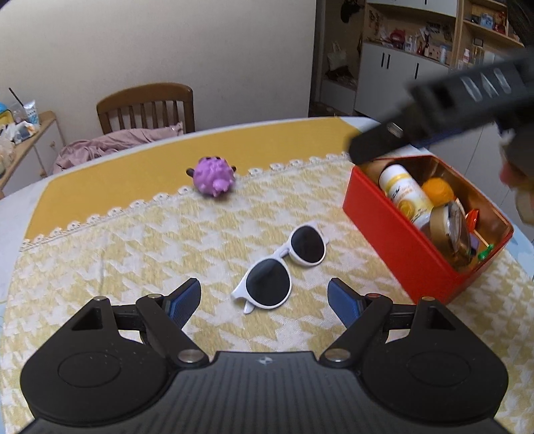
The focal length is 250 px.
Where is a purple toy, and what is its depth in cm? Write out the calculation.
Pixel: (212, 175)
Edges: (197, 188), (227, 164)
Span in pixels = sqrt((227 - 197)^2 + (188 - 164)^2) = 38 px
Real span ≈ 4.9 cm
Depth = focal length * real span / span in pixels = 250 * 4.9 / 38 = 32.2 cm
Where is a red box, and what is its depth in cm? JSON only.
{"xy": [412, 258], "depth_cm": 20.5}
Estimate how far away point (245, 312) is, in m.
0.207
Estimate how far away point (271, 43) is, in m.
0.975
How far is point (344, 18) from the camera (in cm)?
214.4
